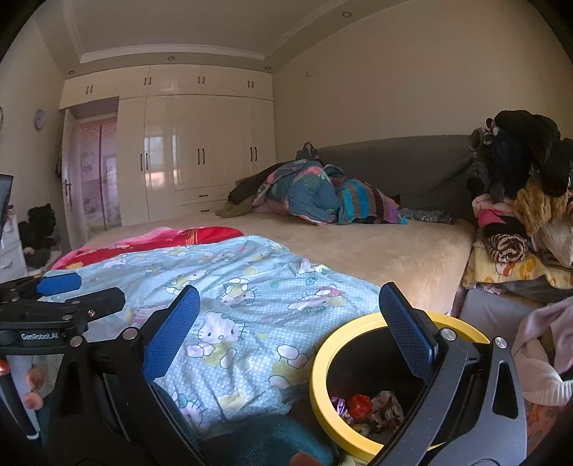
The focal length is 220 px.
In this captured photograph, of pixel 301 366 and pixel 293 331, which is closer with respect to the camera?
pixel 301 366

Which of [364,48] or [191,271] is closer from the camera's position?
[191,271]

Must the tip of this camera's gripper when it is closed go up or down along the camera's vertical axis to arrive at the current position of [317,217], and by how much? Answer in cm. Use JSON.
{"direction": "up", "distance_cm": 10.0}

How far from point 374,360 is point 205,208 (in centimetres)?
298.2

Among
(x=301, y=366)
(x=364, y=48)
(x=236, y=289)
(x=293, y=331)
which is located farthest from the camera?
(x=364, y=48)

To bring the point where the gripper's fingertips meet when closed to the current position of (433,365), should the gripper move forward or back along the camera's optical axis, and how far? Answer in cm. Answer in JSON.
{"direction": "back", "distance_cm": 7.4}

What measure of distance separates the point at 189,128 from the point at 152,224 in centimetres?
172.9

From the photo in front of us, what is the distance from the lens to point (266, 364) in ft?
0.887

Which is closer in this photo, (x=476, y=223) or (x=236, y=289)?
(x=236, y=289)

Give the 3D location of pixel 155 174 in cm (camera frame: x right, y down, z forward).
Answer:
(-173.4, -71.1, 248.4)

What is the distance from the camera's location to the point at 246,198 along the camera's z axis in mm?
1818

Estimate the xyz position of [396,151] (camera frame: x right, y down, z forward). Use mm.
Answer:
(901, -631, 1569)

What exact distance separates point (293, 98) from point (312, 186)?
2.315 metres

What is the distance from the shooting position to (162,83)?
2.232m

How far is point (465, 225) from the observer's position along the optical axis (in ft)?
3.338

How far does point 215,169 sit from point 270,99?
1516 millimetres

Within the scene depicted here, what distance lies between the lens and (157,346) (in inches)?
2.70

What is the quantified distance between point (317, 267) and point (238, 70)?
3544 millimetres

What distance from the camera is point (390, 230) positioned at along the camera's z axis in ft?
3.391

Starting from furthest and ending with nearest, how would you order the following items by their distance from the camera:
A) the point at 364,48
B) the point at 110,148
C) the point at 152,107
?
the point at 110,148 > the point at 152,107 > the point at 364,48

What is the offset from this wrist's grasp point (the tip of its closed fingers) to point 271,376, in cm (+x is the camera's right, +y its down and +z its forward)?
(-2.3, 17.1, 12.9)

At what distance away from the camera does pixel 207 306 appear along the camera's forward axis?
0.390 metres

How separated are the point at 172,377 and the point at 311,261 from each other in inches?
21.91

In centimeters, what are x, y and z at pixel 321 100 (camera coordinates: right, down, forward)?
(43.8, -159.3, 241.5)

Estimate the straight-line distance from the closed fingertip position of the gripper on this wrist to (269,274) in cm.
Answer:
43.6

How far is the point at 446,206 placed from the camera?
123.1 cm

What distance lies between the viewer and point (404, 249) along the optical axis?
74.4 cm
